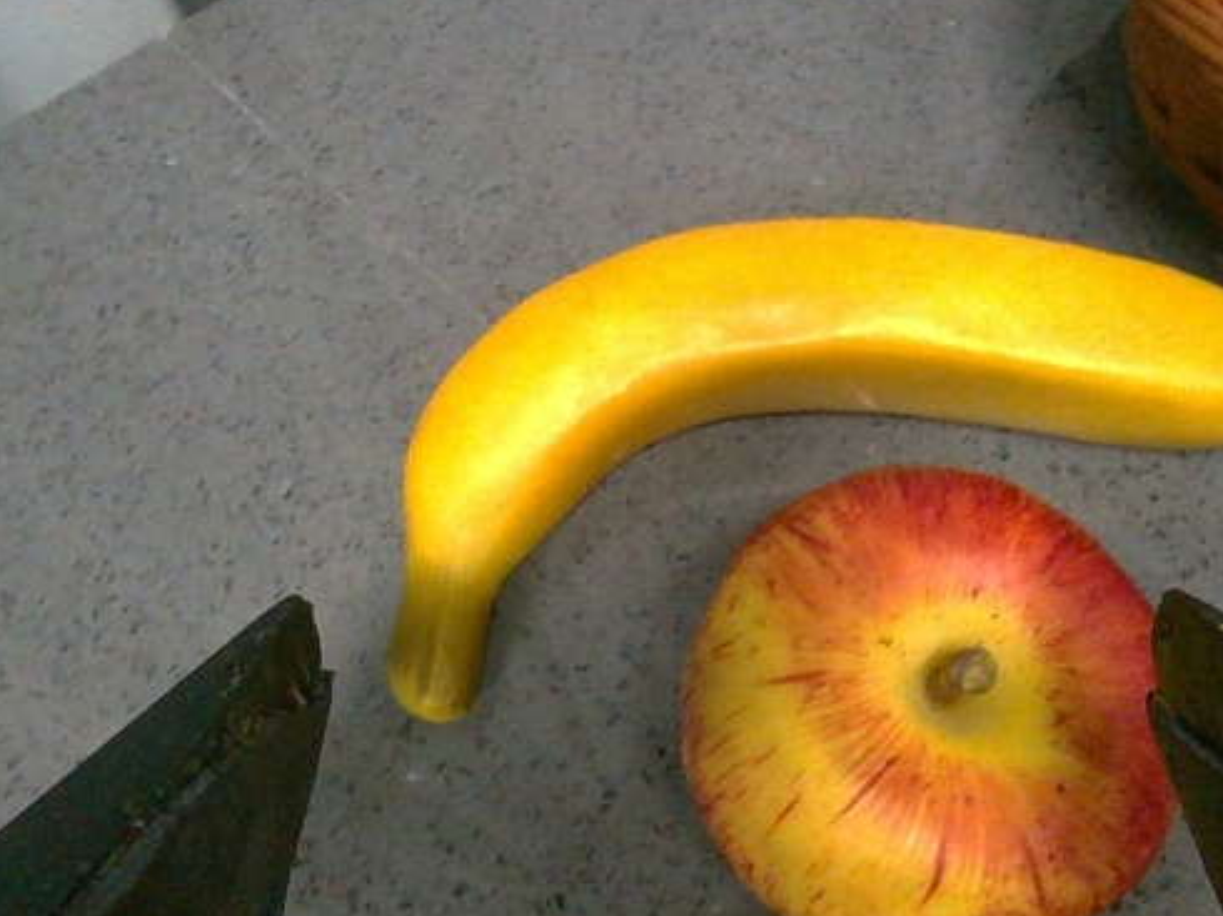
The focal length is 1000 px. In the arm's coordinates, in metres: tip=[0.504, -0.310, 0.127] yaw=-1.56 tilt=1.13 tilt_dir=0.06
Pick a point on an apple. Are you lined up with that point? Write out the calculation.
Apple: pixel (927, 722)
Spot straight below the gripper: (723, 691)
Offset right in the picture ≈ 0.025 m
Offset up in the picture ≈ -0.004 m
Picture right, in the arm's axes = (cos(yaw), sin(yaw)) = (cos(-1.56), sin(-1.56)) = (0.011, -1.000)
Picture up, in the arm's axes = (-sin(yaw), cos(yaw)) = (1.000, 0.011)
Move = offset right · picture right + offset up · picture up = 0.025 · (0.011, -1.000) + (-0.004) · (1.000, 0.011) = (-0.004, -0.025) m
New position = tip + move = (0.504, -0.310) + (-0.004, -0.025) = (0.500, -0.335) m
Distance to move = √((-0.004)² + (-0.025)²) = 0.025 m
Lined up (within 0.02 m)? 0.025 ≥ 0.02, so no
